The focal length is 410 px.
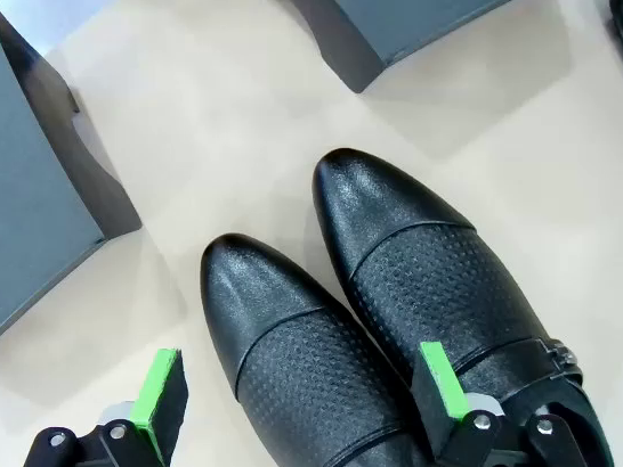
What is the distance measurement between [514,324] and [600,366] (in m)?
0.129

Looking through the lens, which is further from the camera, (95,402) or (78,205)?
(95,402)

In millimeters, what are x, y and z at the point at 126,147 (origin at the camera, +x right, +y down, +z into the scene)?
(-135, -63, 277)

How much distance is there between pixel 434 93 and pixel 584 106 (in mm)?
123

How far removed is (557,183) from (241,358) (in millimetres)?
233

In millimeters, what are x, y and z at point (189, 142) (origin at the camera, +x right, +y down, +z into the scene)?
(-84, -63, 273)

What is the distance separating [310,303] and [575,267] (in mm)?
182

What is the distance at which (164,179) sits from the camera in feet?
0.888

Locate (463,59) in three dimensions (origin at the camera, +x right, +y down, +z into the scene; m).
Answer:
(0.110, -0.125, 0.267)

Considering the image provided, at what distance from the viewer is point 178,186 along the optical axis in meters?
0.269

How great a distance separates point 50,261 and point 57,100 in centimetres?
12.5

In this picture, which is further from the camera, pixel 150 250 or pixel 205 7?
pixel 205 7

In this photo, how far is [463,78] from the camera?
265mm

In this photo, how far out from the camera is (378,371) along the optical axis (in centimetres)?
18.7

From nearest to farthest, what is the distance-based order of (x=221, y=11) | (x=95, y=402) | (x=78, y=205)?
(x=78, y=205) < (x=95, y=402) < (x=221, y=11)

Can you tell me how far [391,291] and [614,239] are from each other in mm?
183

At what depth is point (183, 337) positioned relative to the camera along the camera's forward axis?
254 millimetres

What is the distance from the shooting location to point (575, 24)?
0.266 metres

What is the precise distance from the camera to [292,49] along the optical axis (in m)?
0.278

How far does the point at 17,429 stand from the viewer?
0.252 m

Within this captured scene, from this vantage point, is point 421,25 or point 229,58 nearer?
point 421,25

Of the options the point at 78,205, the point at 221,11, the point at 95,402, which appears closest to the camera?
the point at 78,205

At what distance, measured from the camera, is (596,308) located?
23.5cm
